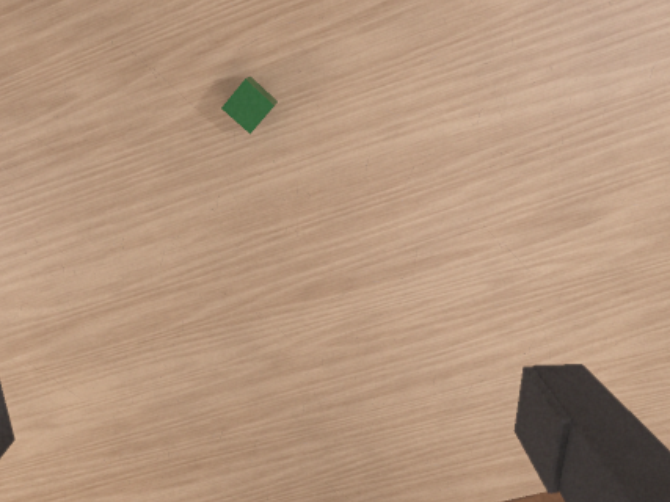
Is the distance from the camera to pixel <400, 375> greater than the distance to the cube located at <250, 104>?
A) Yes
B) No
A
Find the depth of pixel <8, 93>.
A) 0.681 m
B) 0.329 m
C) 1.410 m
B
Is pixel <589, 319> farther from the camera than pixel <509, 66>?
A) No
B) Yes
B
Distance of pixel <254, 76> from camera < 0.73 m?
A) No
B) Yes
B
How far away from the viewer does pixel <90, 363> sit?
A) 0.265 m
B) 0.626 m
C) 0.408 m
C
